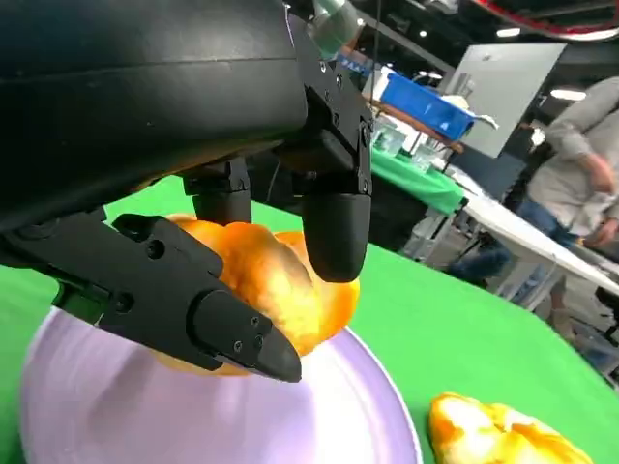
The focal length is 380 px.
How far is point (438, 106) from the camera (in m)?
0.937
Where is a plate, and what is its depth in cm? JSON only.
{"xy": [102, 403], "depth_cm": 16.6}
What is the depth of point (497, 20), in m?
5.423
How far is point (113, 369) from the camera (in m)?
0.183
